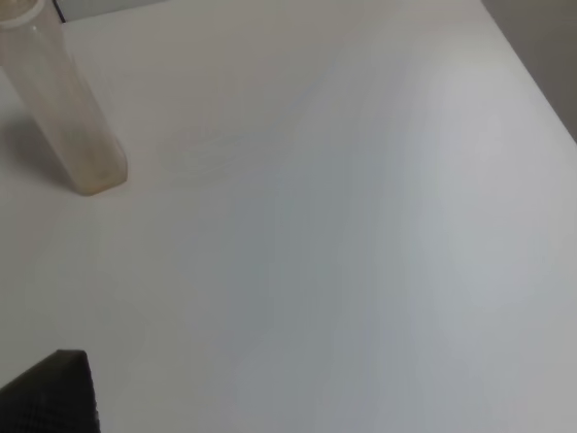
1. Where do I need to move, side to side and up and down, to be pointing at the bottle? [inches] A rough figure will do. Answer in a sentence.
Relative to where the gripper currently aims, the bottle lies 7 in to the left and 1 in up.
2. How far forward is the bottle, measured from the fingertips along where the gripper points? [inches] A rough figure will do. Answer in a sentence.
Measured along the approach axis, the fingertips are short of the bottle by 13 in.
